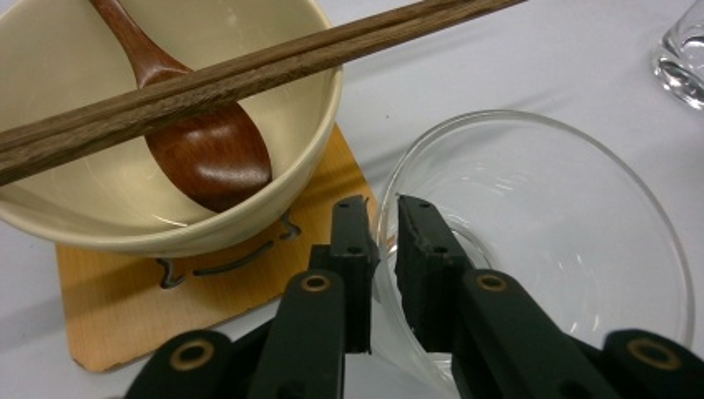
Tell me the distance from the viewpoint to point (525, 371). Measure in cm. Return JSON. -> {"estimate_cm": 5}
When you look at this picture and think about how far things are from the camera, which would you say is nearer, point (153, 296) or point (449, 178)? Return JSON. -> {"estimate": "point (153, 296)"}
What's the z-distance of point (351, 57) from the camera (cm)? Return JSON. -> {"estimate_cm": 12}
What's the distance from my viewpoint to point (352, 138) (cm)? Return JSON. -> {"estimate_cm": 19}
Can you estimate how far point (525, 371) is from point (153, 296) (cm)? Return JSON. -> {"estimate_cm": 15}
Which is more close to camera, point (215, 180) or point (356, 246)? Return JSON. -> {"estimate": "point (356, 246)"}
